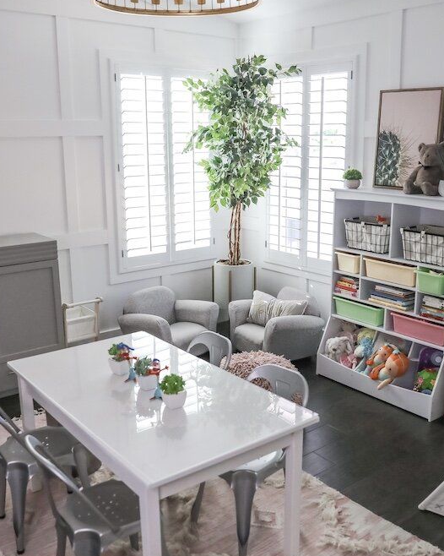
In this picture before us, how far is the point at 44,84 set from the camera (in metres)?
5.11

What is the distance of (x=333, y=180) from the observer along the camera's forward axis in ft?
17.6

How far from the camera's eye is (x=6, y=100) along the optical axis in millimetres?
4946

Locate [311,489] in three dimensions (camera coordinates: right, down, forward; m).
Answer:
(0.52, 1.24, 3.56)

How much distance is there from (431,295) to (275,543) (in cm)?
218

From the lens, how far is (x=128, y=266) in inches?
231

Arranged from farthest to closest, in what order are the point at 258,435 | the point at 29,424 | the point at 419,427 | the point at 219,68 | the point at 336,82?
the point at 219,68
the point at 336,82
the point at 419,427
the point at 29,424
the point at 258,435

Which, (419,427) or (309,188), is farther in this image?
(309,188)

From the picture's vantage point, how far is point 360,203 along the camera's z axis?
512 cm

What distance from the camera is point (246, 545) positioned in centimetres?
298

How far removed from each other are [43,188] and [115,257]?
924 millimetres

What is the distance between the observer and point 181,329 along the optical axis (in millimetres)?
5576

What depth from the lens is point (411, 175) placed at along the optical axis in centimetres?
448

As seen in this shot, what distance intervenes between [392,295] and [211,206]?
204cm

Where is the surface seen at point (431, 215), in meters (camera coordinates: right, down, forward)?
(1.63, -0.49, 4.64)

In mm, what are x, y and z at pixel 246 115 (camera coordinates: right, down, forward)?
(228, -1483, 5517)

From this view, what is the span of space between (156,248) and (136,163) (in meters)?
0.85

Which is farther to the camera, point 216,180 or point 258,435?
point 216,180

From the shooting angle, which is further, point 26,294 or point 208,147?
point 208,147

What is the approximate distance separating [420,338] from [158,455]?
267cm

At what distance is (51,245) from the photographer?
483cm

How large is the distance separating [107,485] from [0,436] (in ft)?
5.67

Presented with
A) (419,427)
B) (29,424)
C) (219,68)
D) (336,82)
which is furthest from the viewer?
(219,68)
